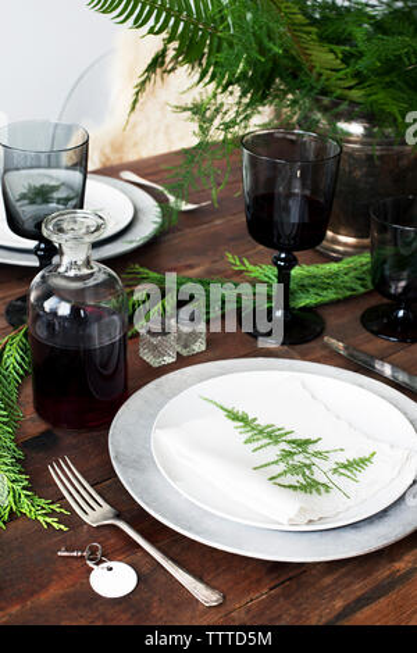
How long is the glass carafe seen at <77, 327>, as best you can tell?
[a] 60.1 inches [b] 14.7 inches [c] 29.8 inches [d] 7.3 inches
[d] 7.3 inches
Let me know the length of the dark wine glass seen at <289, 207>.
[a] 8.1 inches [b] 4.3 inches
[a] 8.1 inches
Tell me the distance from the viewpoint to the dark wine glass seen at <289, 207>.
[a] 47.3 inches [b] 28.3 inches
[a] 47.3 inches
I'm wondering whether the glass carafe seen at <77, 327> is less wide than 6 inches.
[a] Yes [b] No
[a] Yes
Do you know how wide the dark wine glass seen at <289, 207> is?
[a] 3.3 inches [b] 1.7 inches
[a] 3.3 inches
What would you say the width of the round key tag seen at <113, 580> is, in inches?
1.4 inches
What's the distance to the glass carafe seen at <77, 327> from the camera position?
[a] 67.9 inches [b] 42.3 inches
[b] 42.3 inches
